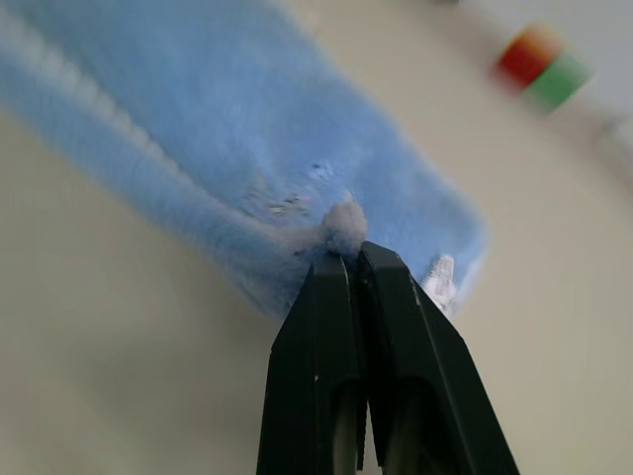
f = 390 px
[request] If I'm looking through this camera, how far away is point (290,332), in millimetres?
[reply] That's 66 millimetres.
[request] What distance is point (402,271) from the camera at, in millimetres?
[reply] 76 millimetres.
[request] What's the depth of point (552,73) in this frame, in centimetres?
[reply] 41.1 centimetres from the camera.
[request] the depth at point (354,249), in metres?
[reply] I'd estimate 0.086 metres.
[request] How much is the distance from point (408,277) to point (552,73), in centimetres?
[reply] Roughly 44.9 centimetres.
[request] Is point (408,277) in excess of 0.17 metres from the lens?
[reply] no
